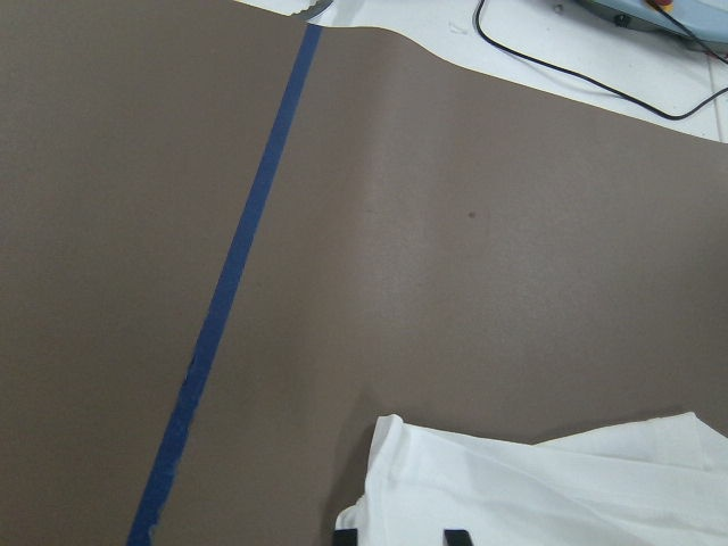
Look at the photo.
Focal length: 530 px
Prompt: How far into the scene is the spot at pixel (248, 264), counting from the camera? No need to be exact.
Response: 27 cm.

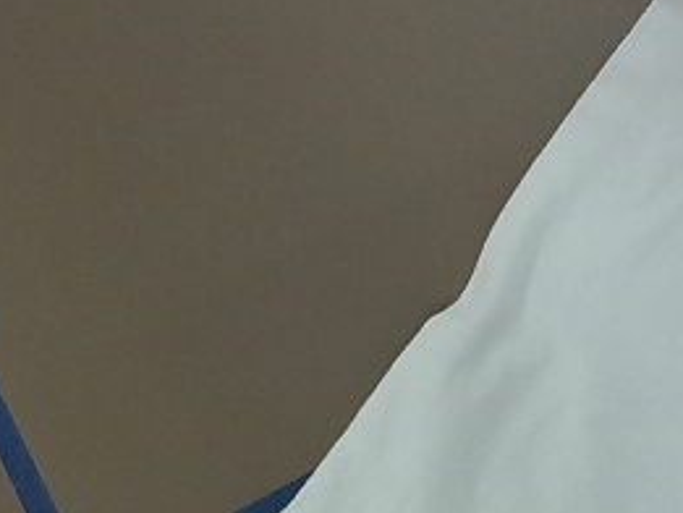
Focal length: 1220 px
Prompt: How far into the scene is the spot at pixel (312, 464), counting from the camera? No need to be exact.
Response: 43 cm.

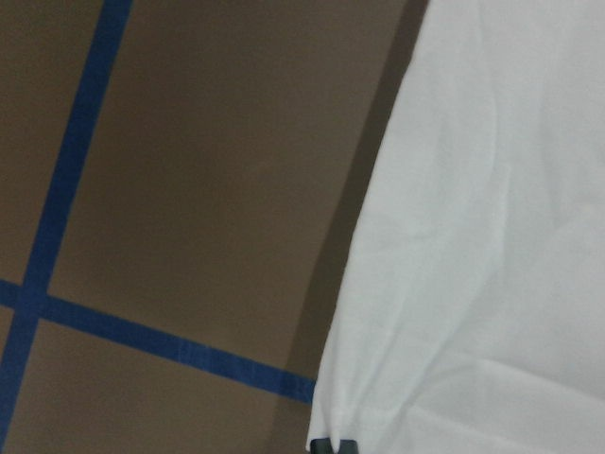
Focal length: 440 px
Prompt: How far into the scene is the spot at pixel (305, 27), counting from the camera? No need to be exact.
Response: 16 cm.

